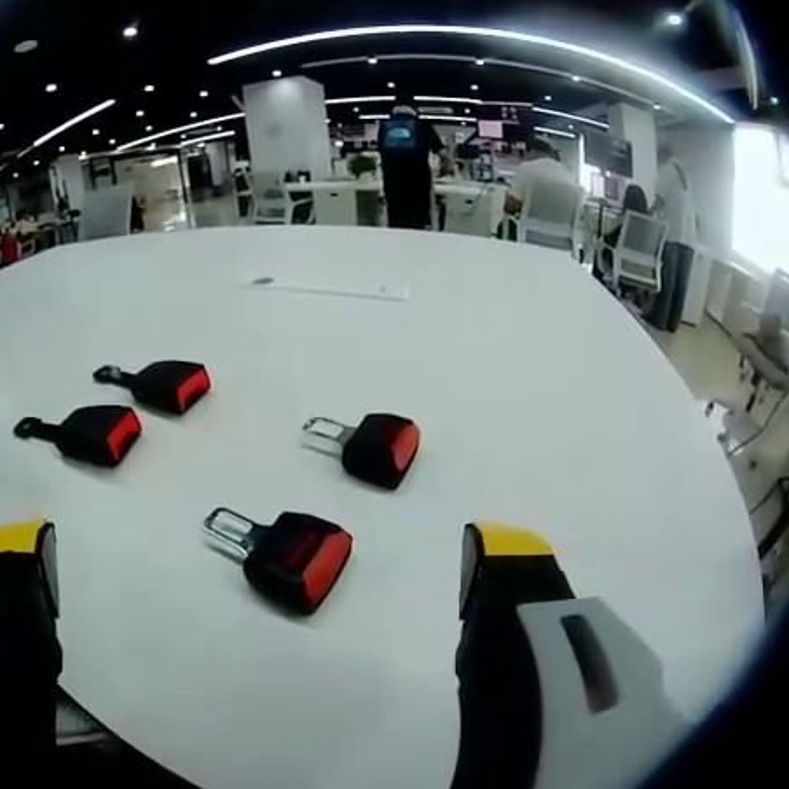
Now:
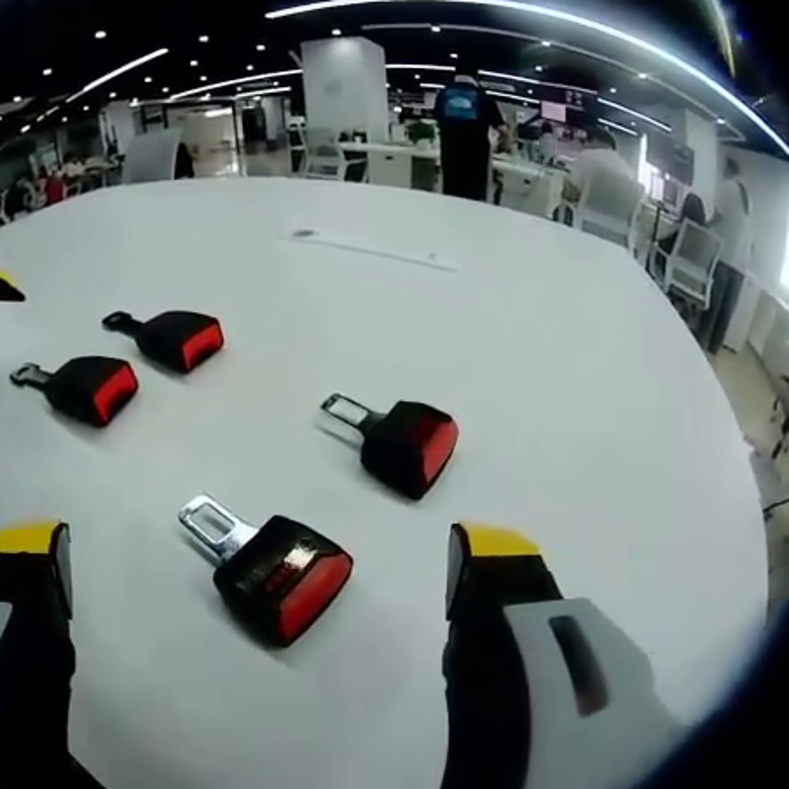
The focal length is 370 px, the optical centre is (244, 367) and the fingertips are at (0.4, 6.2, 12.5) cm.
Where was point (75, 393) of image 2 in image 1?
[83, 440]
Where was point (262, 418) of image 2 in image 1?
[254, 443]
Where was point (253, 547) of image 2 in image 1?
[271, 538]
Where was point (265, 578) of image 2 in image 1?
[287, 557]
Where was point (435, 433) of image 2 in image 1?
[400, 435]
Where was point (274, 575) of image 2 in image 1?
[294, 554]
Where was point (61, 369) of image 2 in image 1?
[67, 419]
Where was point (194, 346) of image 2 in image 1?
[186, 390]
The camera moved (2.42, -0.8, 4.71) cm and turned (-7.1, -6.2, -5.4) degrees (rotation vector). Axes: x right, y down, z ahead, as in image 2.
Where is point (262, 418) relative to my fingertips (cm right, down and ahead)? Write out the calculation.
Match in image 1: (254, 443)
Lens distortion: small
With the camera's turn undone = (254, 443) rotated by (7.1, 6.2, 5.4) degrees = (289, 399)
Parallax in x = 289 - 262 = 27 px
Pixels from centre = 289 - 244 = 45 px
Depth = (focal length * move right - pixels from centre * move ahead) / parallax = (370 * 2.42 - 45 * 4.71) / 27 = (895.4 - 211.95) / 27 = 683.45 / 27 = 25.3 cm
Right of the camera = (x - centre x) * depth / focal length = (262 - 244) * 25.3 / 370 = 1.2 cm
Down from the camera = (y - centre y) * depth / focal length = (418 - 367) * 25.3 / 370 = 3.5 cm
From the fingertips = (right, down, depth) - fingertips = (1.2, 3.5, 25.3) - (0.4, 6.2, 12.5) = (0.8, -2.7, 12.8) cm
Is that point where the fingertips would close? no
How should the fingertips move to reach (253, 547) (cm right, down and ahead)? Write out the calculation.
Match in image 1: (271, 538)
Lens distortion: small
With the camera's turn undone = (271, 538) rotated by (7.1, 6.2, 5.4) degrees = (296, 490)
Parallax in y = 490 - 547 = -57 px
Pixels from centre = 490 - 367 = 123 px
Depth = (focal length * move down - pixels from centre * move ahead) / parallax = (370 * (-0.8) - 123 * 4.71) / (-57) = (-296 - 579.33) / (-57) = -875.33 / (-57) = 15.4 cm
Right of the camera ≈ 0.4 cm
Down from the camera ≈ 8.2 cm
From the fingertips = (right, down, depth) - fingertips = (0.4, 8.2, 15.4) - (0.4, 6.2, 12.5) = (0.0, 2.0, 2.9) cm
Is that point where the fingertips would close? no
